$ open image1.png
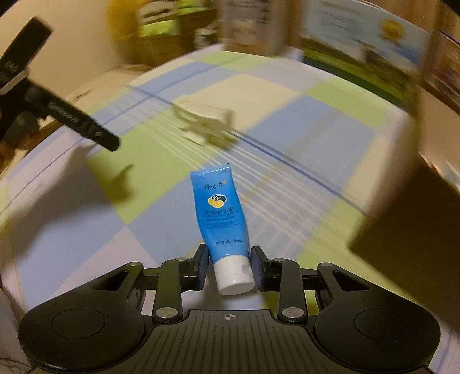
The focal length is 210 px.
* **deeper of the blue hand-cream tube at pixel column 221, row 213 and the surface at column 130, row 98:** The surface at column 130, row 98
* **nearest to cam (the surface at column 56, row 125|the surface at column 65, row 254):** The surface at column 65, row 254
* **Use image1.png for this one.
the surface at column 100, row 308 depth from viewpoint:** 2.1 inches
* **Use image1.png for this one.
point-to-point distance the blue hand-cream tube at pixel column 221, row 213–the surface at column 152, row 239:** 3.0 inches
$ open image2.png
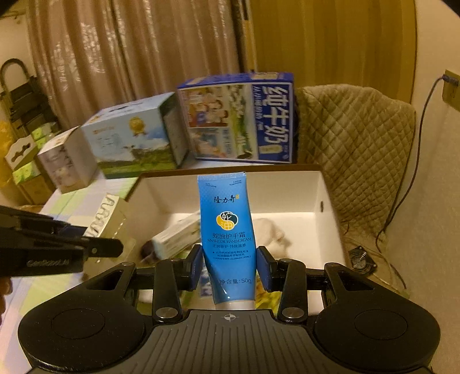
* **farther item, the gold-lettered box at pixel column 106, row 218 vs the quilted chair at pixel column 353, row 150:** The quilted chair
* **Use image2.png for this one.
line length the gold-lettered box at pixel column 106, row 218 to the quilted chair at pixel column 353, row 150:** 24.3 inches
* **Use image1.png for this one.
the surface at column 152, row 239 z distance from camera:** 7.4 inches
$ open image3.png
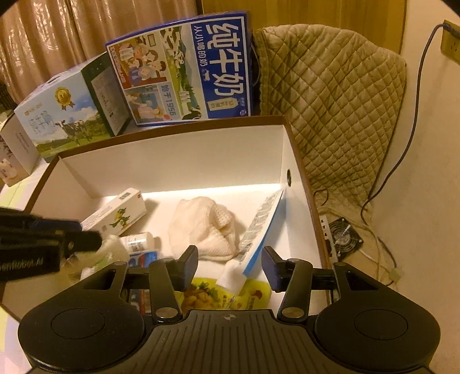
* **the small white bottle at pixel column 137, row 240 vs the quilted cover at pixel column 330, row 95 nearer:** The small white bottle
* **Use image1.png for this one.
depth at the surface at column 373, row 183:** 8.5 inches
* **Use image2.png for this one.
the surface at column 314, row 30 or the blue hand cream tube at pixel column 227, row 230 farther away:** The surface at column 314, row 30
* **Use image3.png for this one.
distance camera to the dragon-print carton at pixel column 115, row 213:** 9.9 inches
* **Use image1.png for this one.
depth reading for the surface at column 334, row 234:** 7.3 inches
